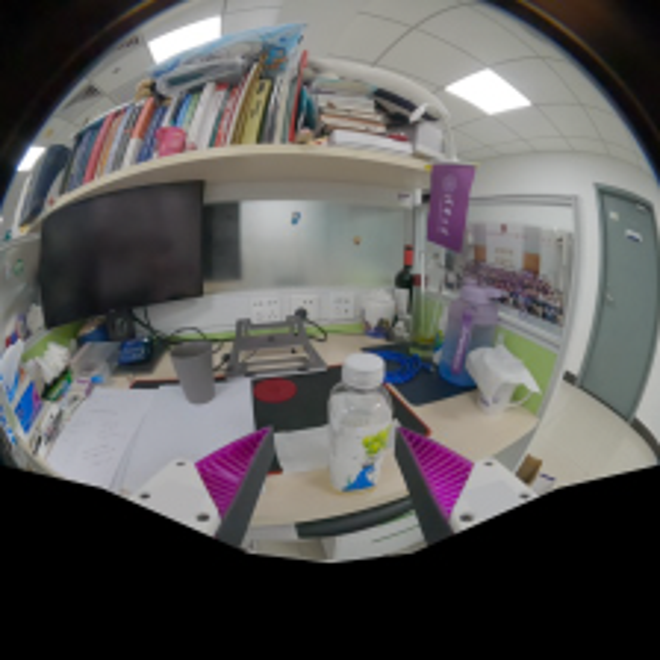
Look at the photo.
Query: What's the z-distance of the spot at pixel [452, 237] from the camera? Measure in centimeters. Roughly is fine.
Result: Approximately 49 centimeters.
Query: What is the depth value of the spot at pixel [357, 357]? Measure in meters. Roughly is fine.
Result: Maybe 0.25 meters.
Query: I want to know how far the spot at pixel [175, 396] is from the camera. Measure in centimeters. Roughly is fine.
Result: It's roughly 43 centimeters from the lens.
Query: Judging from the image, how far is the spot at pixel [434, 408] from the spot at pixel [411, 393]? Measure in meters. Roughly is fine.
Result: Estimated: 0.06 meters.
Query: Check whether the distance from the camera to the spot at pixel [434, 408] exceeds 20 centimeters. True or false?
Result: True.
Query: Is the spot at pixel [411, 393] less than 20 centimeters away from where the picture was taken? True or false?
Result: False.
